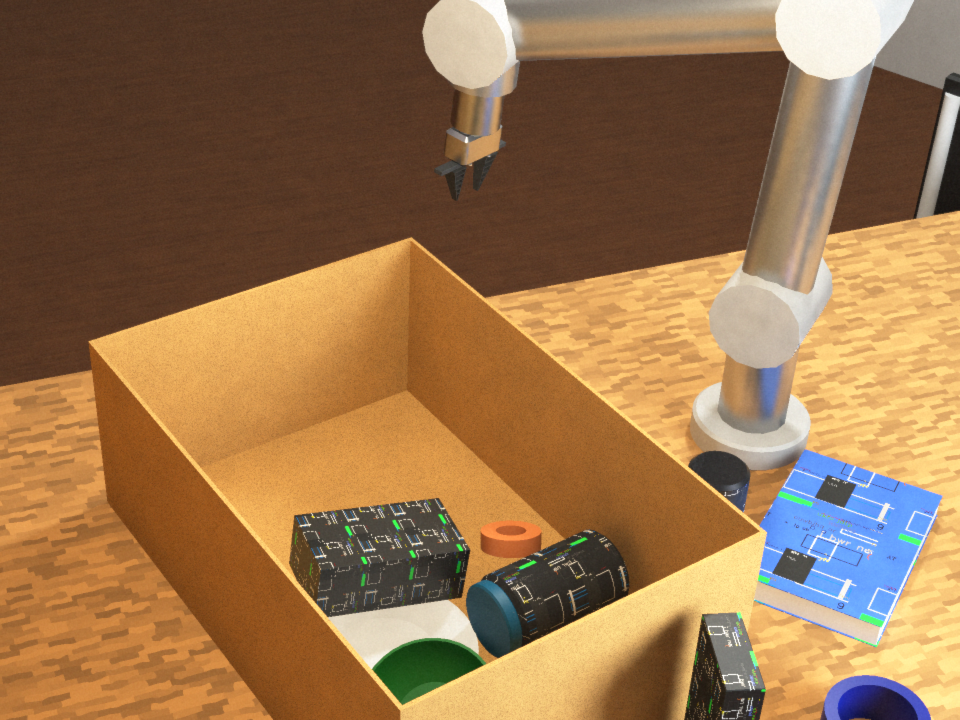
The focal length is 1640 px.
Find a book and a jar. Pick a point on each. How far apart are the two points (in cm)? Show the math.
Book: pixel (842, 545), depth: about 178.3 cm
Jar: pixel (546, 591), depth: about 162.4 cm
Offset in the image plane: about 32.9 cm
Depth offset = 178.3 - 162.4 = 15.9 cm
Straight-line distance = sqrt(offset in the image plane^2 + depth offset^2) = sqrt(32.9^2 + 15.9^2) = 36.5 cm
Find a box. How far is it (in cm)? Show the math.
Location: (379, 556)
Opposite edges: (373, 506), (385, 608)
Size in the image = sqrt((385 - 373)^2 + (608 - 506)^2) = 103 px
Physical size: about 10.8 cm
Distance from the camera = focal length * physical size / size in the image = 1640 * 10.8 / 103 = 172.0 cm
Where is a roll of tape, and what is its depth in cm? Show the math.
Location: (510, 539)
Opposite edges: (481, 539), (540, 539)
Size in the image = 540 - 481 = 59 px
Physical size: about 6.1 cm
Distance from the camera = focal length * physical size / size in the image = 1640 * 6.1 / 59 = 169.6 cm
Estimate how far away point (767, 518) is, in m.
1.813
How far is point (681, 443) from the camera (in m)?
1.963
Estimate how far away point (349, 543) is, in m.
1.656
